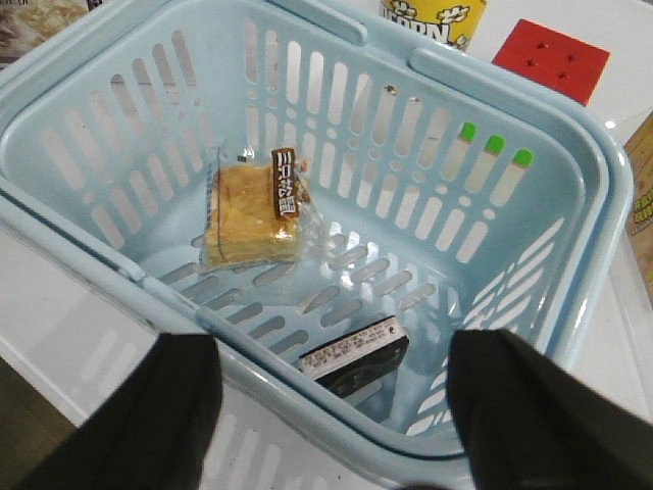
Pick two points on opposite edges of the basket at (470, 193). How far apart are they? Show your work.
Physical size ≈ 31.0 cm
Opposite edges: (86, 18), (571, 361)
Size in pixels = sqrt((571 - 86)^2 + (361 - 18)^2) = 594 px
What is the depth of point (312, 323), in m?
0.398
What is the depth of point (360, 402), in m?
0.366
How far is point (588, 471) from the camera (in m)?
0.074
